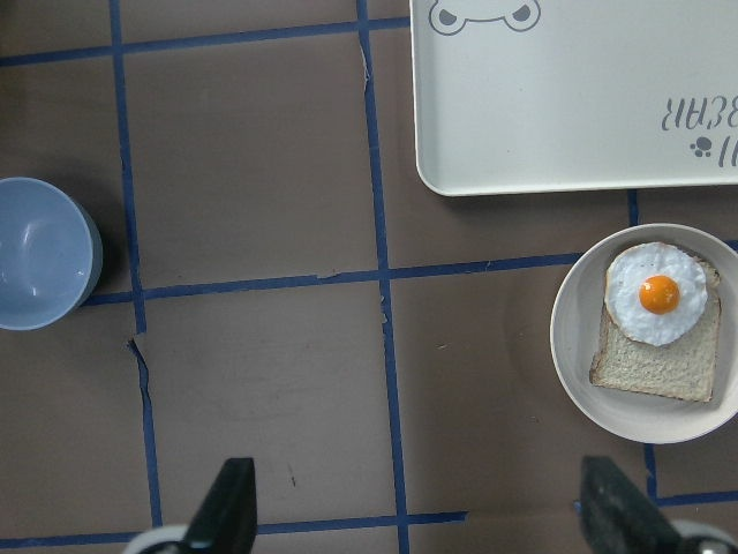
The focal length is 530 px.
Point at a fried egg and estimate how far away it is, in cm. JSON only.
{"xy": [654, 289], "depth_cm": 47.2}
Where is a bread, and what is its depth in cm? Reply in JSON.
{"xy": [677, 369], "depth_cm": 48.9}
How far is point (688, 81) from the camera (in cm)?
50.1
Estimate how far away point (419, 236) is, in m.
0.513
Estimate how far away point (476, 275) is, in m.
0.512
